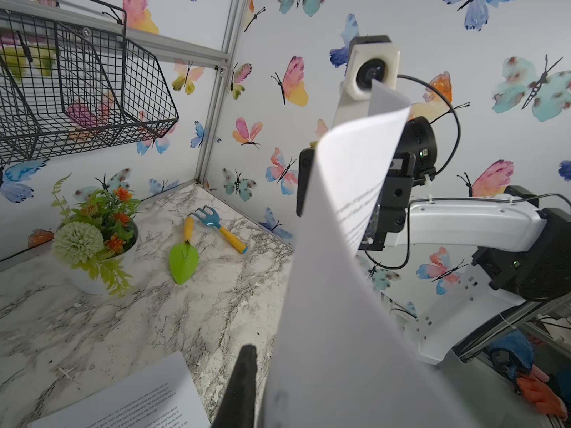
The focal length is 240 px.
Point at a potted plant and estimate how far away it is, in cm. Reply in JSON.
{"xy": [94, 241], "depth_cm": 37.9}
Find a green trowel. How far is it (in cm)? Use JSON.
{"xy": [183, 259], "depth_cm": 59.2}
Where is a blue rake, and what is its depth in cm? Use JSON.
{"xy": [214, 221], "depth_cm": 74.2}
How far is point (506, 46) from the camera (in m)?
0.506
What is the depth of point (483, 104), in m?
0.550
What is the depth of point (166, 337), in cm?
46.6
